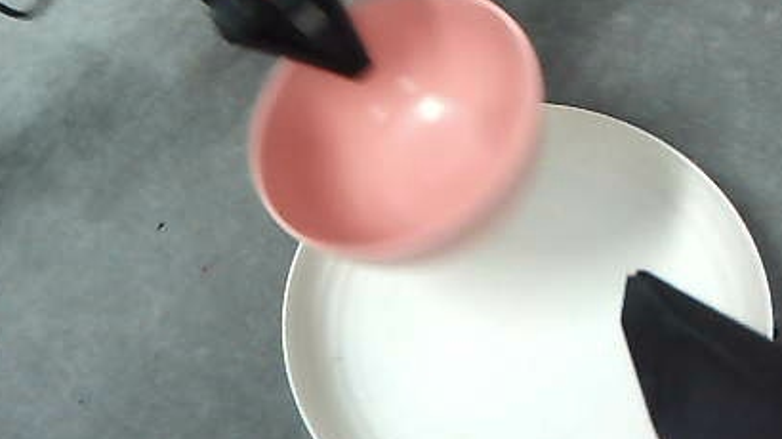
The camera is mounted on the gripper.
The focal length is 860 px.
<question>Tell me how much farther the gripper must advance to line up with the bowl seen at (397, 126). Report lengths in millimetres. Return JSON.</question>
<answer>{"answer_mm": 248}</answer>
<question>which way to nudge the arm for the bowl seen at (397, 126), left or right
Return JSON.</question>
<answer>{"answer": "right"}</answer>
